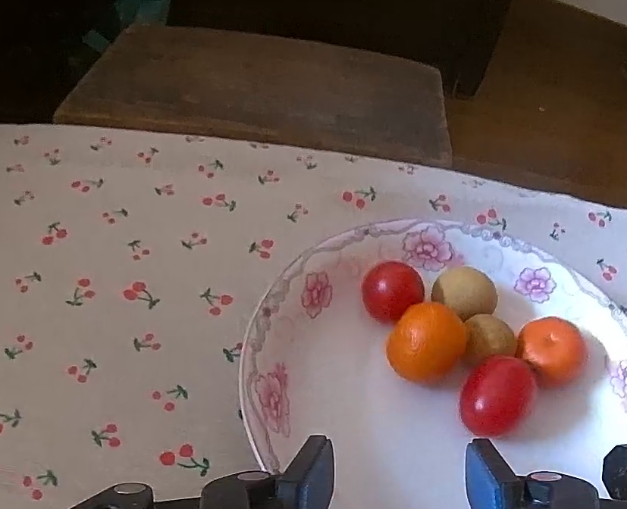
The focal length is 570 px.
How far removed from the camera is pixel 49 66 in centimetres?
53.0

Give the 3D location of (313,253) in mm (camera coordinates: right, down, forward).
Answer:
(0, -1, 249)

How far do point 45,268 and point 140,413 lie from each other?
0.099 metres

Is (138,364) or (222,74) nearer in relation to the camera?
(138,364)

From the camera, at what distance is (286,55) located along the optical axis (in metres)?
0.445

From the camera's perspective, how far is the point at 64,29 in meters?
0.542

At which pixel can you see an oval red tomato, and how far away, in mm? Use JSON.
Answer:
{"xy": [498, 396], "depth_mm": 210}

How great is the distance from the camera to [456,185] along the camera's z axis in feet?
1.133

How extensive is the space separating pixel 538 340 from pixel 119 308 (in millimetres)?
192

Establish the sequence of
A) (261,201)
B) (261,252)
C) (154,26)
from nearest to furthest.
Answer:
(261,252), (261,201), (154,26)

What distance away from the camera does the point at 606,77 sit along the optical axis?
1180mm

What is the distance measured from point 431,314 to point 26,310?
0.611ft

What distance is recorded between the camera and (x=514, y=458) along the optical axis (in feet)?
0.709

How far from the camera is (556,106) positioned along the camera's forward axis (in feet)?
3.315

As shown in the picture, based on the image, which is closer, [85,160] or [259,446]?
[259,446]

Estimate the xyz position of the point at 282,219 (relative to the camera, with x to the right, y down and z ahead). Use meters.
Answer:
(-0.017, -0.020, 0.316)

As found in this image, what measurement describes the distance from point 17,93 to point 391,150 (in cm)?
36.0

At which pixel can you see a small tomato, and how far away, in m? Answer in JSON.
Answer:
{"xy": [392, 290], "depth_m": 0.243}

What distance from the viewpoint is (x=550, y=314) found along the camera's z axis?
0.264 meters
